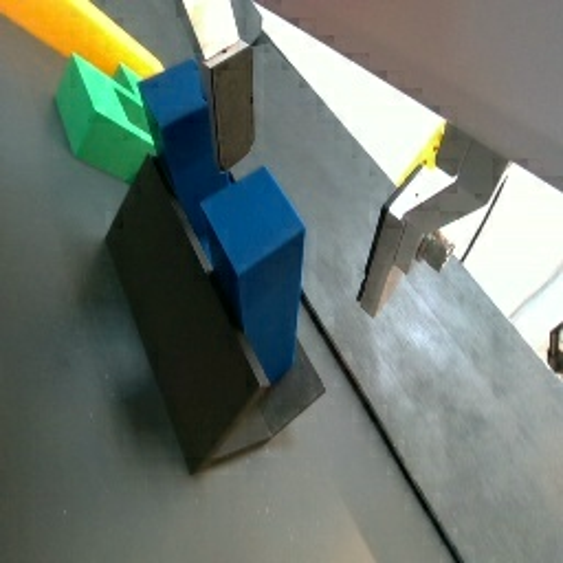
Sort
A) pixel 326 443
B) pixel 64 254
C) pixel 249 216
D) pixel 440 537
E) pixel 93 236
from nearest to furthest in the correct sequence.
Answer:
pixel 249 216, pixel 64 254, pixel 93 236, pixel 326 443, pixel 440 537

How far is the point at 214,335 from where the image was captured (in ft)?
0.492

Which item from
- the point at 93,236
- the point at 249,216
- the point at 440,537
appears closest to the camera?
the point at 249,216

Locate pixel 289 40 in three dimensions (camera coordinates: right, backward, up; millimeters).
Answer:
(30, -718, 383)

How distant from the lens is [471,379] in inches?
14.14

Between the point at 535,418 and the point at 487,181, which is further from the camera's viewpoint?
the point at 535,418

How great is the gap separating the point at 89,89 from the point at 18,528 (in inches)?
8.31

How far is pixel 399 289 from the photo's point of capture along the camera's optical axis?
0.402 metres

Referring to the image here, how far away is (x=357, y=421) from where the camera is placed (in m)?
0.314

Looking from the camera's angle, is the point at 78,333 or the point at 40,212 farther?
the point at 40,212

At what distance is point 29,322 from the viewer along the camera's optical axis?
0.449ft

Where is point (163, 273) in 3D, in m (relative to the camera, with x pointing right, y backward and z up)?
(-0.055, -0.172, 0.004)

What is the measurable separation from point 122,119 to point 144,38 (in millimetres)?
251

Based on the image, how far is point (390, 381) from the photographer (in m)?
0.352

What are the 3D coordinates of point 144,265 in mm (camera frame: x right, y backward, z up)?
(-69, -181, 7)

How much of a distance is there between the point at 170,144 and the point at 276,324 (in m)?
0.080

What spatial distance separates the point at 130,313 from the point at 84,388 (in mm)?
49

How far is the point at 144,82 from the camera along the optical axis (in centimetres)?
16.6

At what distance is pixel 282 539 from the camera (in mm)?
167

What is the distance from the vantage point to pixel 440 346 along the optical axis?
1.225 feet

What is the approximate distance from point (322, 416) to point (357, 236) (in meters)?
0.214

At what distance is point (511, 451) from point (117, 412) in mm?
358
